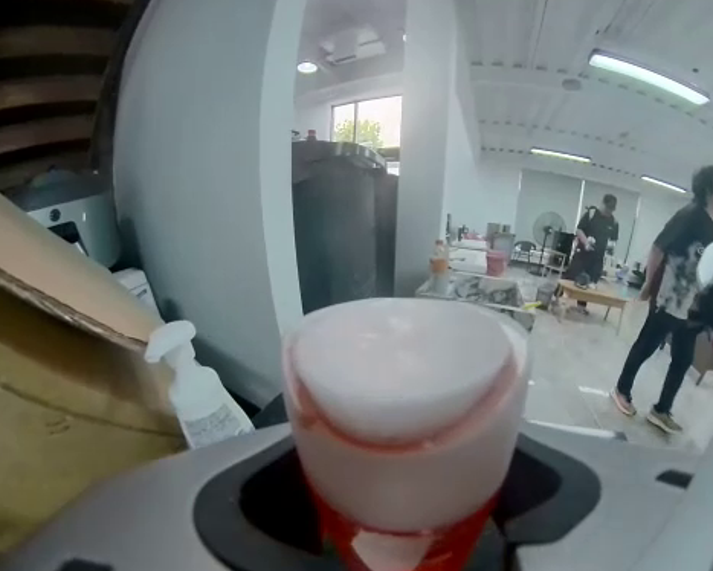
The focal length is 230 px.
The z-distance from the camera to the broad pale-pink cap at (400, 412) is 0.06 meters.
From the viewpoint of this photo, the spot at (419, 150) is 1.09 meters away.
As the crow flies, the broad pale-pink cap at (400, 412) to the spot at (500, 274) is 4.24 meters.
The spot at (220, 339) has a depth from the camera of 0.83 meters.
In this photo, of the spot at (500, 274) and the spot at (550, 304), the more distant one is the spot at (500, 274).
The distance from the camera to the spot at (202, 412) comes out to 0.17 meters.
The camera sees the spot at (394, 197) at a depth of 1.31 meters.
